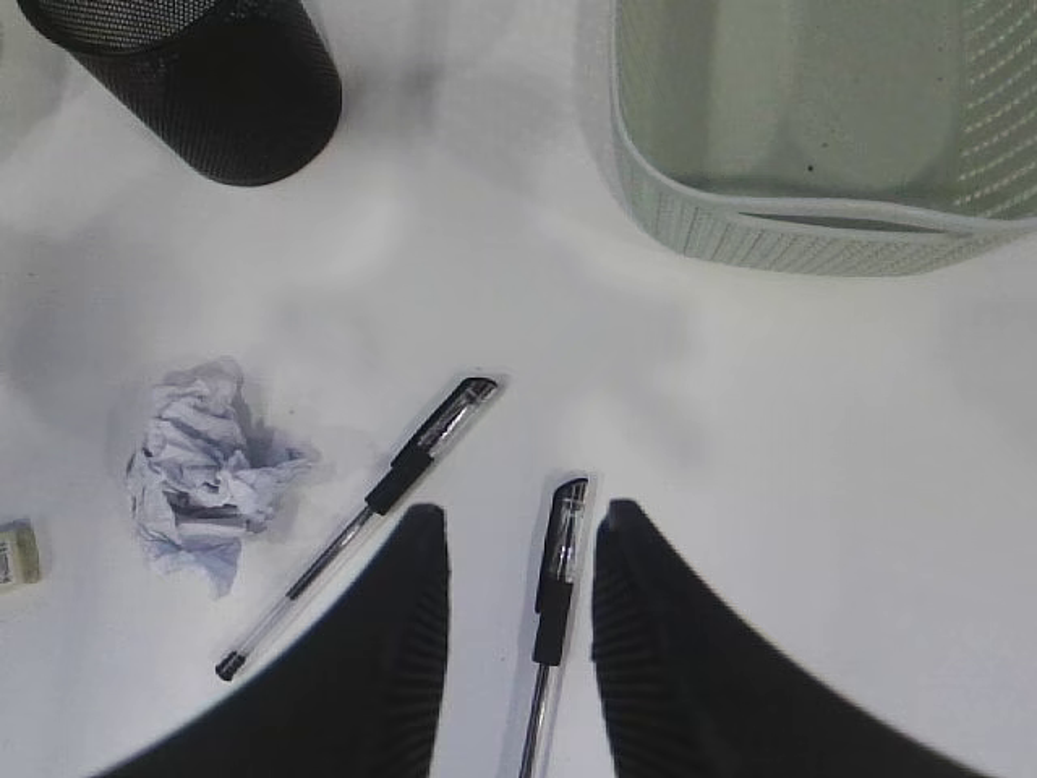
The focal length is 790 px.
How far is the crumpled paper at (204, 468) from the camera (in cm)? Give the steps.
Actual span ~ 6.9 cm
Edges: (149, 553), (248, 402)
Apparent span = sqrt((248 - 149)**2 + (553 - 402)**2) = 181 px
Depth = focal length * actual span / apparent span = 790 * 6.9 / 181 = 30.1 cm
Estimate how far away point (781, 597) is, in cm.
29.4
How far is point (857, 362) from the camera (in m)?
0.310
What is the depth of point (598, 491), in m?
0.309
